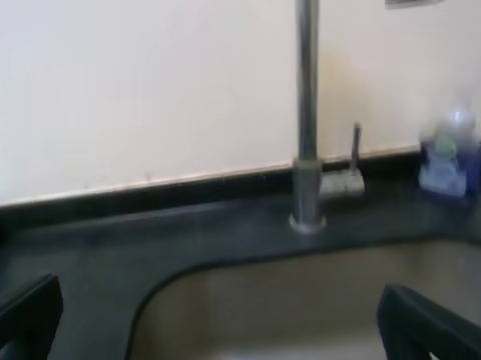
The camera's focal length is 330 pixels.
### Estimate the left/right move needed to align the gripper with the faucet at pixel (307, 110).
Right by 9.2 centimetres.

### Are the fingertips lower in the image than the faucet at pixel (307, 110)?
Yes.

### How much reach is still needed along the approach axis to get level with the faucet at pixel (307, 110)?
Approximately 30.6 centimetres.

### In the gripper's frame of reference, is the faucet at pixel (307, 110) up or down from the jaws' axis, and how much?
Down by 3.3 centimetres.

